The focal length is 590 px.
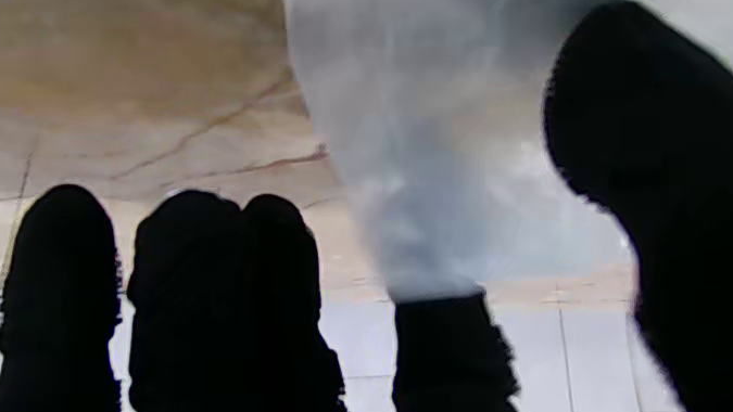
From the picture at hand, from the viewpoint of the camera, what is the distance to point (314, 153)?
0.456 feet

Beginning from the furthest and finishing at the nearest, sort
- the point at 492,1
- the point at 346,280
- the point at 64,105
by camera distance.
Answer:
the point at 346,280 > the point at 64,105 > the point at 492,1

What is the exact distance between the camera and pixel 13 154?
0.133m

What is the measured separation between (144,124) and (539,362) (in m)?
0.342

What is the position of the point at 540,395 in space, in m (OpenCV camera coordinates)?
(0.110, 0.121, 0.394)

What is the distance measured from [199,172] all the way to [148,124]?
30mm

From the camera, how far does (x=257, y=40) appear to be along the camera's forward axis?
0.094 meters

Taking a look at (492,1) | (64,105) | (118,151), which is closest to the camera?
(492,1)

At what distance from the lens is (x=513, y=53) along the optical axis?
0.097m

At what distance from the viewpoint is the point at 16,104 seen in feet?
0.361

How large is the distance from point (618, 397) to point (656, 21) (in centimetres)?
38.3

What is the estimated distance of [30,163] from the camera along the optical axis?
139 mm

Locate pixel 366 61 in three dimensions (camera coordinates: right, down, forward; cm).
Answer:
(0.0, -2.4, 9.7)

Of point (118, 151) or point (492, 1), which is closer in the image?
point (492, 1)

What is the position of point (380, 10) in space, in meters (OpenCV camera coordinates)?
(0.002, -0.029, 0.086)

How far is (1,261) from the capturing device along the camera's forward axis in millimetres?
242

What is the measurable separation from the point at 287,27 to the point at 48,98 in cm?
5.3

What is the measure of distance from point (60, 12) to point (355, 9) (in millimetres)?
44

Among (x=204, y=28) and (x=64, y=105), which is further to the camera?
(x=64, y=105)

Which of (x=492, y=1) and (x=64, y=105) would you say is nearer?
(x=492, y=1)

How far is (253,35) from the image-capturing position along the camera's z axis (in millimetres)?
92

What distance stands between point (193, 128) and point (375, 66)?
46 millimetres

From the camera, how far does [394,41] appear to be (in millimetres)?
93
